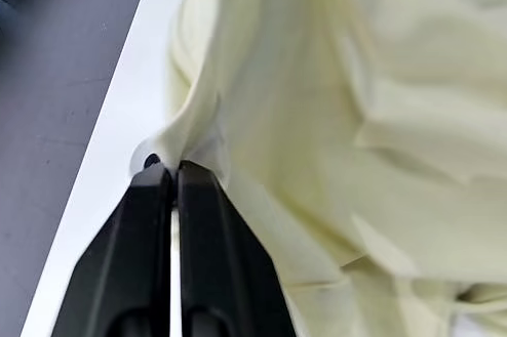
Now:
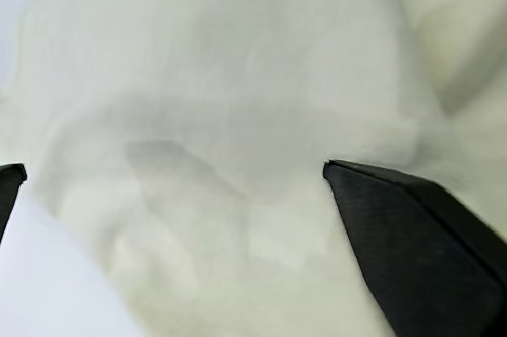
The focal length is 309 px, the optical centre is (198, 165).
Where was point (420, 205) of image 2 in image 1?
on the gripper
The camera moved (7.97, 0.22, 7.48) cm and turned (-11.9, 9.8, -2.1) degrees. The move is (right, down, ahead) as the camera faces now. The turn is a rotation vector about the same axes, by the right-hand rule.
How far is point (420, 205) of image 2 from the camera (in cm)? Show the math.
Same point in image 1: it moves with the camera, so can't triangulate
Estimated depth ≈ 6.1 cm
